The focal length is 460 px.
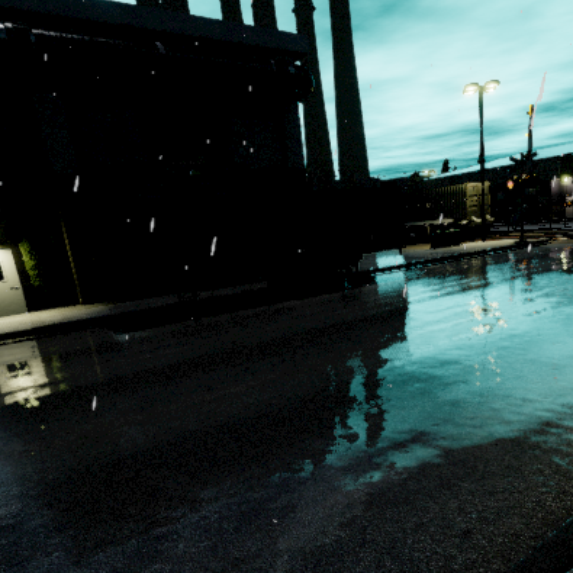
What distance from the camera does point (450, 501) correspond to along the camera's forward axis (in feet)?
11.9

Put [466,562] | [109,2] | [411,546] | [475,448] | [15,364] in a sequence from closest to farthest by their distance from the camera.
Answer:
[466,562], [411,546], [475,448], [15,364], [109,2]

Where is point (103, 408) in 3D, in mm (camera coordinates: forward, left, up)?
(7449, 2758, -1931)

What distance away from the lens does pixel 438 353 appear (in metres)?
7.90

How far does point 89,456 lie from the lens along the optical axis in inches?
225

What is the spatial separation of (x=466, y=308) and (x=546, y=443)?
7.47 m

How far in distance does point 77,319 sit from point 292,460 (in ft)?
41.1

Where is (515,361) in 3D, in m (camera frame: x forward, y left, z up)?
(6.88, -3.67, -1.21)

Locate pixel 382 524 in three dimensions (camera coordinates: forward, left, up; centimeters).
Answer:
(348, -78, -194)

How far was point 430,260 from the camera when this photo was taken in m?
22.7

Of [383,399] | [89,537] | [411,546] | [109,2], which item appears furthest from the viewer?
[109,2]

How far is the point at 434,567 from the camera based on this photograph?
291cm

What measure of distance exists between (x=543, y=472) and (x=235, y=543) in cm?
280

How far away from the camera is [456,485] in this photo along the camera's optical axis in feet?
12.6

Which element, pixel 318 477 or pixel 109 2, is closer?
pixel 318 477

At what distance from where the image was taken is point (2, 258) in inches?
743

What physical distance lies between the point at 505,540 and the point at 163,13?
21840 mm

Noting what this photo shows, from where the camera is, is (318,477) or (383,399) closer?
(318,477)

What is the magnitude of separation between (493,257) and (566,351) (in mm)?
17248

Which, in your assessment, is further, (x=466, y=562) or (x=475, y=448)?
(x=475, y=448)

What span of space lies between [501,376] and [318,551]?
4.28 meters

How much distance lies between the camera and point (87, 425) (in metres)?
6.78

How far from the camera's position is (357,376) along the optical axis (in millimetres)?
7261
